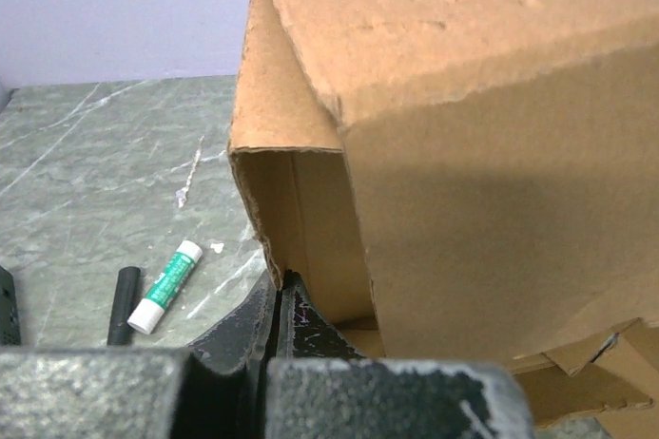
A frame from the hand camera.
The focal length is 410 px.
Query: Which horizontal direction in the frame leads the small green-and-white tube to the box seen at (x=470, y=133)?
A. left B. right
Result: B
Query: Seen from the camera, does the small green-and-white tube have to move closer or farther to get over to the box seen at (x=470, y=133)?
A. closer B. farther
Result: A
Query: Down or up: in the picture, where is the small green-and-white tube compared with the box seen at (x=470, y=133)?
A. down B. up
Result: A
